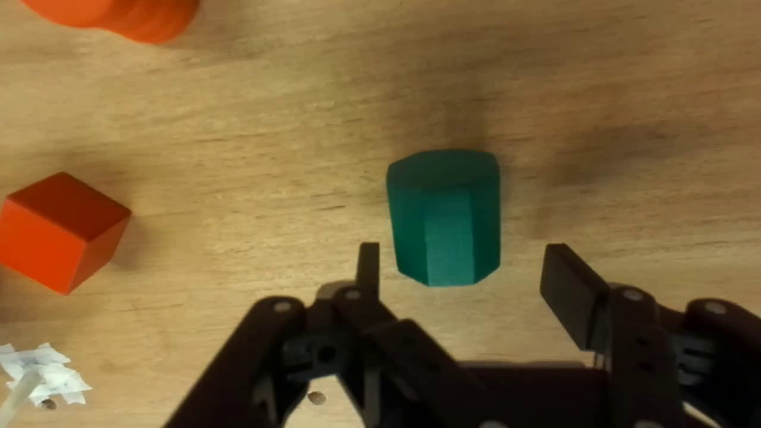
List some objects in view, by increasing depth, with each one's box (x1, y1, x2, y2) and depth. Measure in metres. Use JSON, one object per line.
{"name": "green octagonal block", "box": [386, 149, 501, 287], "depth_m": 0.136}
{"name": "orange plastic object", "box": [0, 172, 131, 294], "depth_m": 0.165}
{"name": "white crumpled tape", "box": [0, 343, 92, 406], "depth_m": 0.241}

